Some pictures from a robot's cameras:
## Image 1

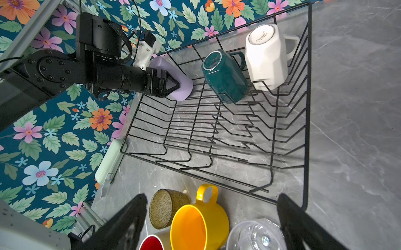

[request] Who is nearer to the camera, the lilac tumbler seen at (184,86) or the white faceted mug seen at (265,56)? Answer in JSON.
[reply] {"answer": "white faceted mug"}
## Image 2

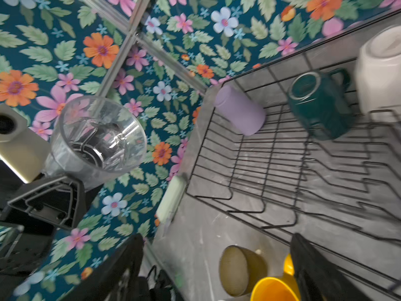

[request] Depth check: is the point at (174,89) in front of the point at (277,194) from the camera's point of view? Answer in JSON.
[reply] {"answer": false}
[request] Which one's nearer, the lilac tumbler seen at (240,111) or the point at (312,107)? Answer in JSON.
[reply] {"answer": "point at (312,107)"}
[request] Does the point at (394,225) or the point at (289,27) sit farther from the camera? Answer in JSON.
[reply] {"answer": "point at (289,27)"}
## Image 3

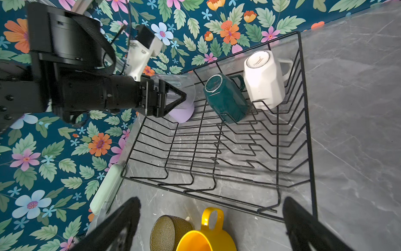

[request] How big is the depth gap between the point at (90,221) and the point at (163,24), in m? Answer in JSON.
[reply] {"answer_m": 0.144}
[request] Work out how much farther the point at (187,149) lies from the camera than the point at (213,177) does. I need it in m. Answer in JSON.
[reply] {"answer_m": 0.099}
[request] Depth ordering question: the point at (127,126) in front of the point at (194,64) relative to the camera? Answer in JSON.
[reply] {"answer": false}
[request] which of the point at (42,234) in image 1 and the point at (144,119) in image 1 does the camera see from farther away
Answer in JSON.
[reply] {"answer": "point at (144,119) in image 1"}
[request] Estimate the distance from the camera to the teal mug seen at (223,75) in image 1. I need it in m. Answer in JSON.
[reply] {"answer_m": 0.297}
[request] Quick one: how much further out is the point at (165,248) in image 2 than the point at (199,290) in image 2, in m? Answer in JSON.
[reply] {"answer_m": 0.190}
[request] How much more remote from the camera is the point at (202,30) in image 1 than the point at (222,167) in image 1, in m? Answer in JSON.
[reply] {"answer_m": 0.216}
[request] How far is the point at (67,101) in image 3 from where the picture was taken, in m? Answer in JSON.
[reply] {"answer_m": 0.209}
